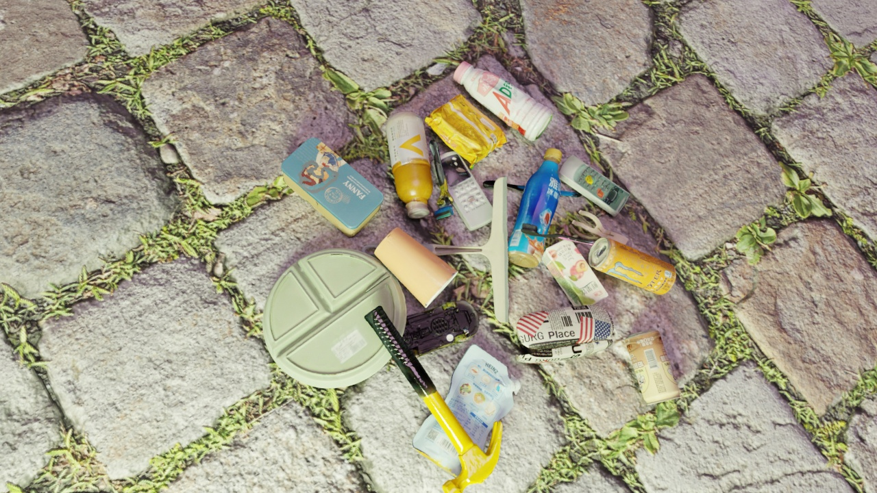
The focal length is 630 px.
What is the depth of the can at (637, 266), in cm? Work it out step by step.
Endpoints: (589, 249), (674, 283)
True size ≈ 15.7 cm
Apparent size = sqrt((674 - 589)^2 + (283 - 249)^2) = 92 px
Distance from the camera = focal length * true size / apparent size = 630 * 15.7 / 92 = 107.5 cm
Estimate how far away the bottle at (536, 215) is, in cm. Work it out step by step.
Endpoints: (555, 148), (521, 266)
True size ≈ 21.6 cm
Apparent size = sqrt((555 - 521)^2 + (266 - 148)^2) = 123 px
Distance from the camera = focal length * true size / apparent size = 630 * 21.6 / 123 = 110.6 cm
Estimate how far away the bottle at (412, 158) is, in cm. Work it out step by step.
Endpoints: (402, 112), (419, 218)
True size ≈ 18.9 cm
Apparent size = sqrt((419 - 402)^2 + (218 - 112)^2) = 107 px
Distance from the camera = focal length * true size / apparent size = 630 * 18.9 / 107 = 111.3 cm
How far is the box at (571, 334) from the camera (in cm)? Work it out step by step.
Endpoints: (519, 340), (613, 326)
True size ≈ 15.6 cm
Apparent size = sqrt((613 - 519)^2 + (340 - 326)^2) = 95 px
Distance from the camera = focal length * true size / apparent size = 630 * 15.6 / 95 = 103.5 cm
